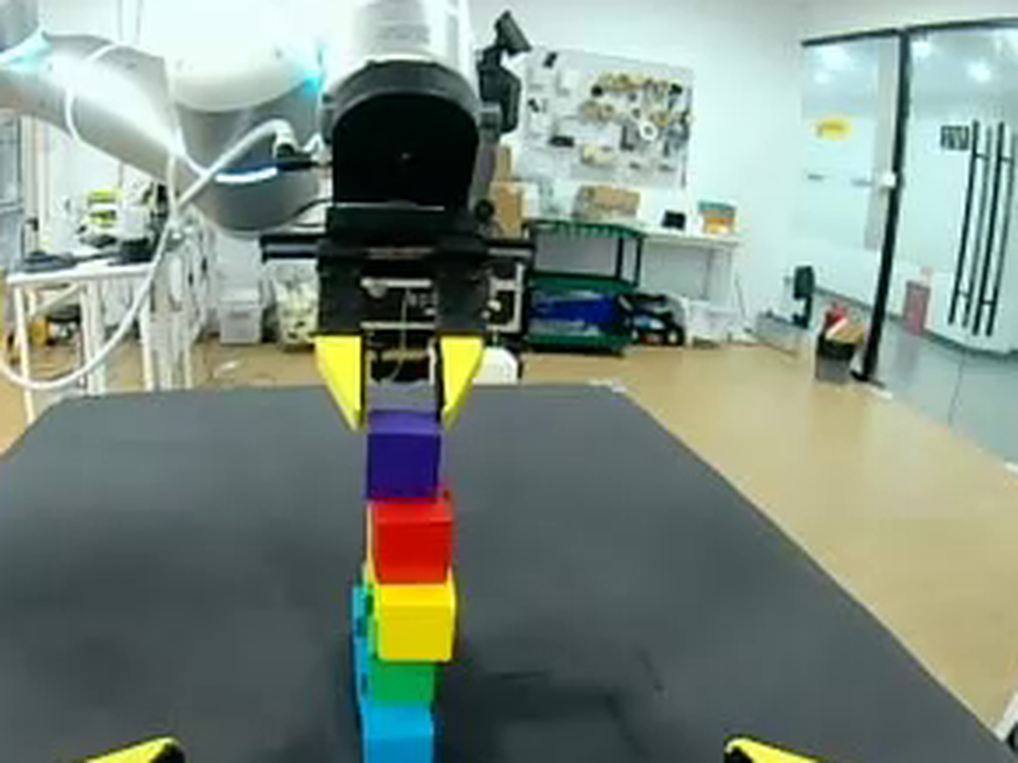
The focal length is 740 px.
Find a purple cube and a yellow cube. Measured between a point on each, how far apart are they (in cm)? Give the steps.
Purple cube: at (400, 439), depth ≈ 29.7 cm
Yellow cube: at (414, 614), depth ≈ 29.4 cm
Offset in the image plane ≈ 7.1 cm
Depth offset = 29.7 − 29.4 = 0.3 cm
Straight-line distance = √(offset in the image plane² + depth offset²) = √(7.1² + 0.3²) = 7.1 cm
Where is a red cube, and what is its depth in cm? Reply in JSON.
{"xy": [407, 537], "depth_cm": 29.5}
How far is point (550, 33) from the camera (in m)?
3.989
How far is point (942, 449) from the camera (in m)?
3.142
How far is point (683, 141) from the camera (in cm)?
441.2
